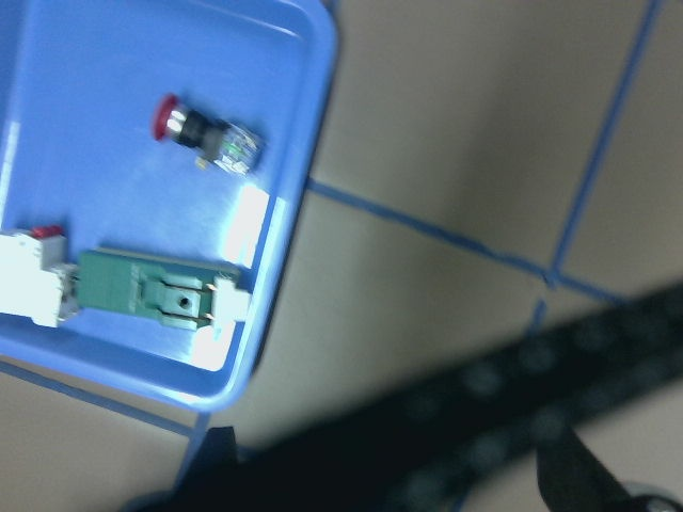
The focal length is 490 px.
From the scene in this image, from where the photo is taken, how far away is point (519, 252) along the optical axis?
0.41 meters

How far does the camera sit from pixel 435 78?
1.291ft

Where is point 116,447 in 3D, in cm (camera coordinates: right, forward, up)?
(-19.6, 42.1, -16.5)

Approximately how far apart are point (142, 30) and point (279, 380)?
0.30m

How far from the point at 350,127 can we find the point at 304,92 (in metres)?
0.04

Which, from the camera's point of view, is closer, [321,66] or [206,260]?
[321,66]

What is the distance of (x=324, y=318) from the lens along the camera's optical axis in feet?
1.35

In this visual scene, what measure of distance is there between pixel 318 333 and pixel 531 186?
21.4cm

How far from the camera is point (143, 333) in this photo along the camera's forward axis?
16.11 inches

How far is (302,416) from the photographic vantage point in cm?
41.9

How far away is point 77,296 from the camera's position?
1.267 feet

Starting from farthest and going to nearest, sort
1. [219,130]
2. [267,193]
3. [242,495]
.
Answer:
[267,193], [219,130], [242,495]

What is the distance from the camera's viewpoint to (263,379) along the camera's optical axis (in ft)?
1.36

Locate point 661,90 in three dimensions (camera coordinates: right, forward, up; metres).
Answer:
(0.254, 0.397, 0.133)

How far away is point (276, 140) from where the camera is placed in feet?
1.30

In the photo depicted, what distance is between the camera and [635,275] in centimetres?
41.3

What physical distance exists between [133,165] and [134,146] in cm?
1.5

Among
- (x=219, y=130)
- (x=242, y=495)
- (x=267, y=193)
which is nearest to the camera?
(x=242, y=495)

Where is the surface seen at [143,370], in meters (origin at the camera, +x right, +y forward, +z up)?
(-0.166, 0.405, -0.095)

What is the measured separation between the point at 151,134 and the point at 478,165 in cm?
26.5

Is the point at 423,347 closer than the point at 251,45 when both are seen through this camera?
No

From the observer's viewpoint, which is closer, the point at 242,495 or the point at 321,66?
the point at 242,495

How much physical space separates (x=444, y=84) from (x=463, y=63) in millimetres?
22
